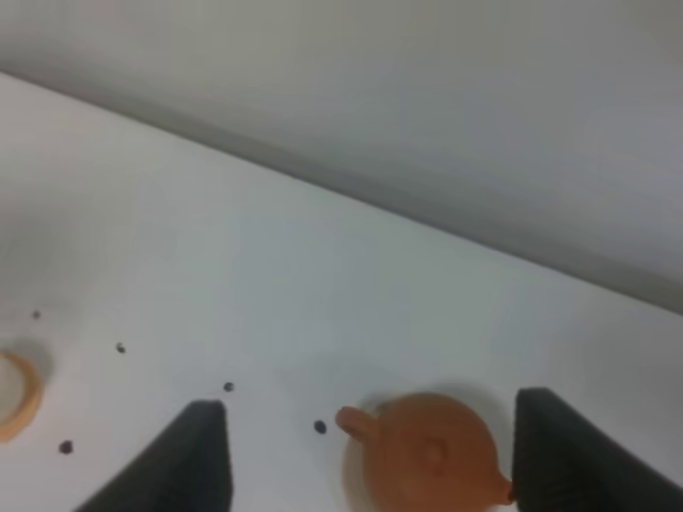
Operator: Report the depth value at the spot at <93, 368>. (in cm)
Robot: About 50 centimeters.
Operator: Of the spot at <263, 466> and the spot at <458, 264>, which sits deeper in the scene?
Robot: The spot at <458, 264>.
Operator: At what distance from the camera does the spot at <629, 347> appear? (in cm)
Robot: About 51 centimeters.
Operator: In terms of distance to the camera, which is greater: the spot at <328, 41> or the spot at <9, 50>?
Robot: The spot at <9, 50>.
